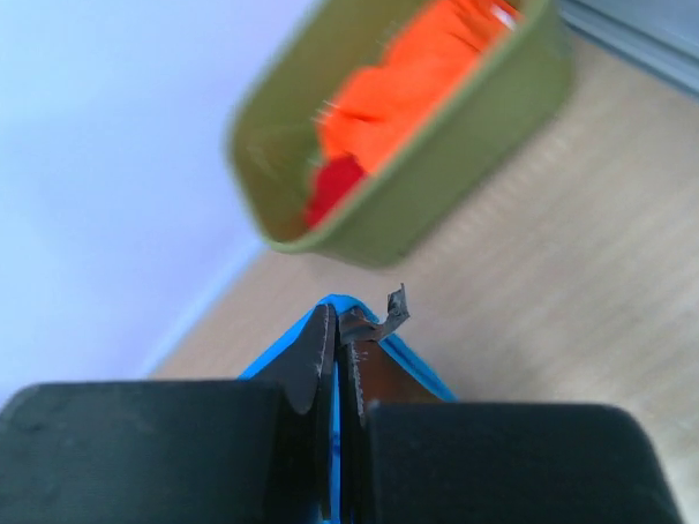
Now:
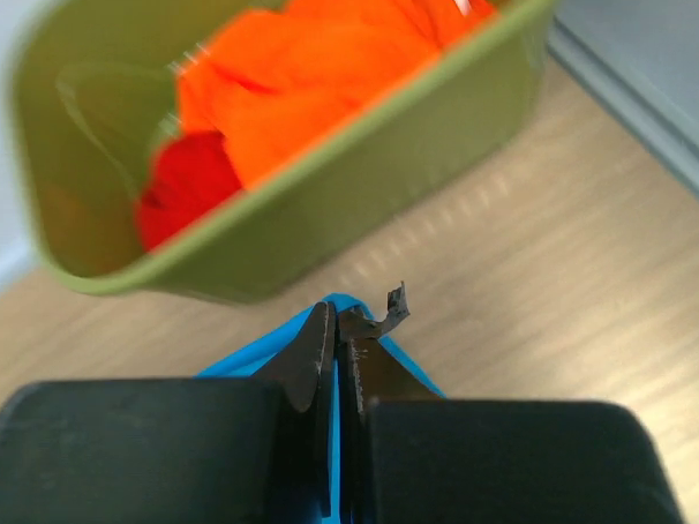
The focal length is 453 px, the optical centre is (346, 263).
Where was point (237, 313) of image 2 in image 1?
[379, 277]
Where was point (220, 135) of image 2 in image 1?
[352, 155]
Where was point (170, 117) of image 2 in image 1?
[316, 153]
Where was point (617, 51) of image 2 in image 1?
[638, 20]
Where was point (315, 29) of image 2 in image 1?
[404, 69]
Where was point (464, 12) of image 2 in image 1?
[509, 27]
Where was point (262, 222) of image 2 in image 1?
[385, 193]
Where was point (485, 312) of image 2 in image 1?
[559, 237]
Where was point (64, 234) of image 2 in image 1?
[270, 229]
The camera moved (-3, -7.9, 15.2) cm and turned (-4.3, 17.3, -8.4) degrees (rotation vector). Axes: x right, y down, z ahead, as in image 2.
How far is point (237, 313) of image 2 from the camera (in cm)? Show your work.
In image 1: (379, 277)
Lens distortion: small
Without the rotation = (379, 277) rotated by (4.3, -17.3, 8.4) degrees = (241, 237)
Parallax in y = 237 − 313 = -76 px
Pixels from centre = 237 − 263 = -26 px
Depth = (focal length × move down − pixels from centre × move ahead) ÷ parallax = (453 × (-7.9) − (-26) × 15.2) ÷ (-76) = (-3578.7 − (-395.2)) ÷ (-76) = -3183.5 ÷ (-76) = 41.9 cm
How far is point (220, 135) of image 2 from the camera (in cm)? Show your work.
In image 1: (352, 155)
Lens distortion: small
Without the rotation = (352, 155) rotated by (4.3, -17.3, 8.4) degrees = (230, 105)
Parallax in y = 105 − 135 = -30 px
Pixels from centre = 105 − 263 = -158 px
Depth = (focal length × move down − pixels from centre × move ahead) ÷ parallax = (453 × (-7.9) − (-158) × 15.2) ÷ (-30) = (-3578.7 − (-2401.6)) ÷ (-30) = -1177.1 ÷ (-30) = 39.2 cm
